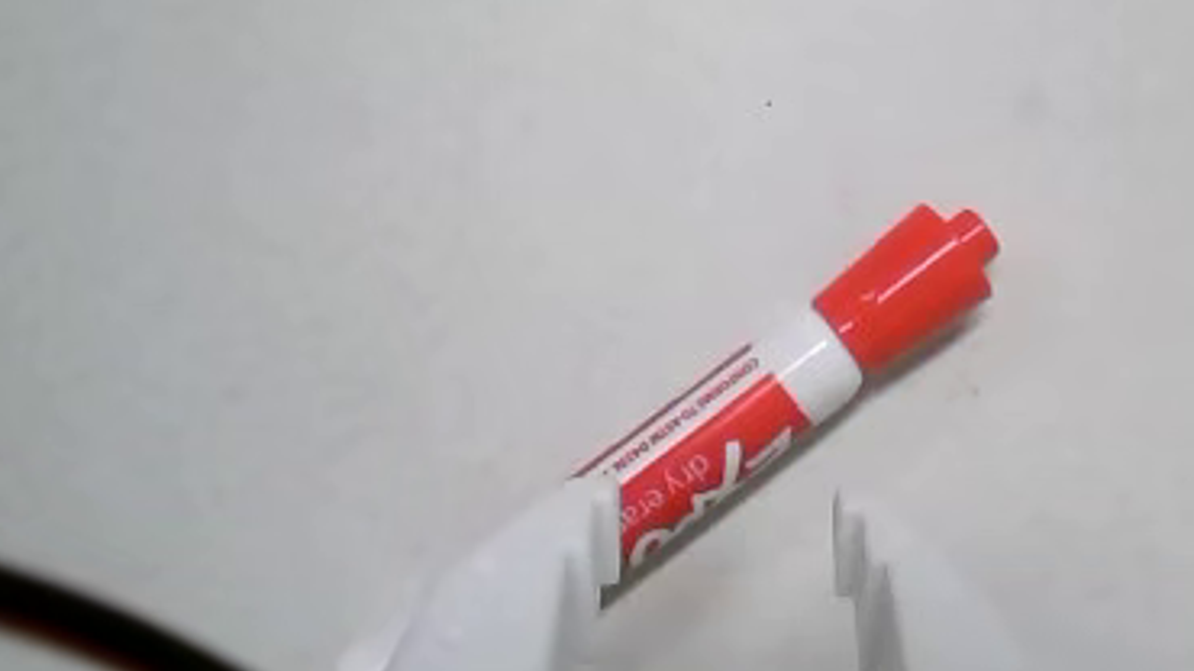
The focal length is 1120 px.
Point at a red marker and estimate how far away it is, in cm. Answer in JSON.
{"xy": [918, 282], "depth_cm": 16.9}
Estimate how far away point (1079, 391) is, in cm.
18.2
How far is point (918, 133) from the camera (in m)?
0.18
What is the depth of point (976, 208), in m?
0.18
